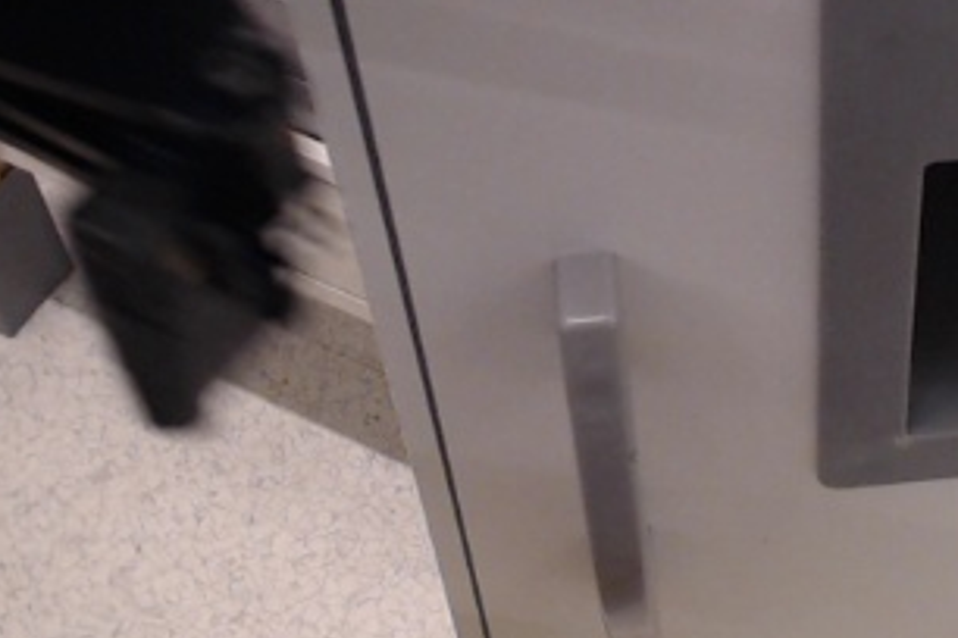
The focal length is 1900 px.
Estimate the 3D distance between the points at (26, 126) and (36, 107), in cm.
0.5
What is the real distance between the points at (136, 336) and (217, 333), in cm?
1.9
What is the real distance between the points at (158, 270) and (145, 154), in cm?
1.3
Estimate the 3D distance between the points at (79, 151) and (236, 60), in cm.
3.3
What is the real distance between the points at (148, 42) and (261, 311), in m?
0.061
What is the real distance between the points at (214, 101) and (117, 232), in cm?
2.2
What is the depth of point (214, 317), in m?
0.246
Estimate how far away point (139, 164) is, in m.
0.213
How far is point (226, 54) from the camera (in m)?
0.204
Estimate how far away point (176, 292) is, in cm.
21.9
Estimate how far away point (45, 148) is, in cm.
22.9
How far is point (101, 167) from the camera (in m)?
0.213
